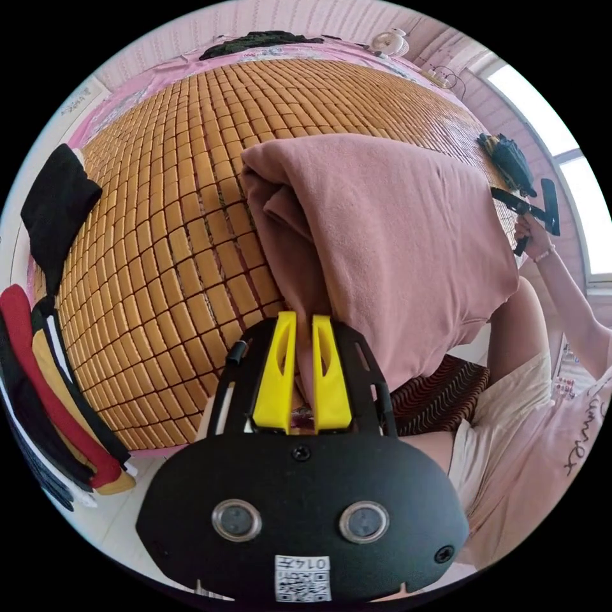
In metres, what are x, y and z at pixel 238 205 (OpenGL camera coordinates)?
(-0.090, 0.139, -0.201)

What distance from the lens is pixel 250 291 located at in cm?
20.6

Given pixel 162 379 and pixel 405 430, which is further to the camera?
pixel 405 430

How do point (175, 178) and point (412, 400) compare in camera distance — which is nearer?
point (175, 178)

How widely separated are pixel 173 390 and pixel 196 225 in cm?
22.5

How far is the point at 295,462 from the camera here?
0.043 m

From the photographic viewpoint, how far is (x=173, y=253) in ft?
0.613

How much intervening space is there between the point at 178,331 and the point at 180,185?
21.2 cm

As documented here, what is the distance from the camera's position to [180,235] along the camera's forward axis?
7.37 inches

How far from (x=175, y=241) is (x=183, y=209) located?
0.159ft

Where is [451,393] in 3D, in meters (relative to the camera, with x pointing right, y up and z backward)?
(0.401, -0.225, -0.372)

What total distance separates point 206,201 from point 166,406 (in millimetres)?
293

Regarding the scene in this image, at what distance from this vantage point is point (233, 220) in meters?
0.200

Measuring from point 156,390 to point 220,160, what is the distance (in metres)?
0.352

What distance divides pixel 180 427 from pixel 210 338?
157 mm

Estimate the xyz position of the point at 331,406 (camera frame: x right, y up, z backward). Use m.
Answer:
(0.010, -0.038, -0.067)

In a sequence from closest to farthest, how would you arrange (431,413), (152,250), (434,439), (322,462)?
(322,462) < (152,250) < (434,439) < (431,413)

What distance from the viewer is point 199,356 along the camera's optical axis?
0.196 metres

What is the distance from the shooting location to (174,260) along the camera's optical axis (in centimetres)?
18.8

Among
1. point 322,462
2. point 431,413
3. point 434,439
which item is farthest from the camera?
point 431,413

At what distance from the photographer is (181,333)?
0.193 metres

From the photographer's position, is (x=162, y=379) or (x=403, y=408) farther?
(x=403, y=408)

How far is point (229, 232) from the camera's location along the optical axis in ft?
0.658
